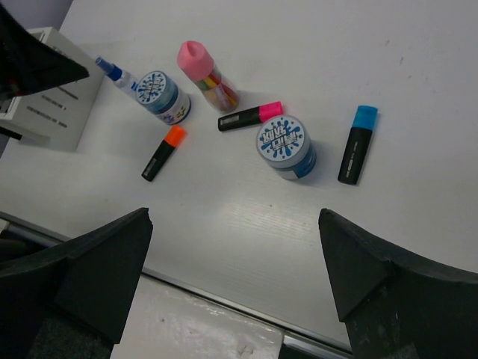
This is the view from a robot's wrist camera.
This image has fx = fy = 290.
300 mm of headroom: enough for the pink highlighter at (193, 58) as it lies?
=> yes
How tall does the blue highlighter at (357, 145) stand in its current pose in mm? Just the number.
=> 16
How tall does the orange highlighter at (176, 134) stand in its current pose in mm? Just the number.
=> 16
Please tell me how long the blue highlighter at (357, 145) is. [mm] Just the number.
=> 106
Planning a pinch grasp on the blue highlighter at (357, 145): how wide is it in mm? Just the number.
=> 25
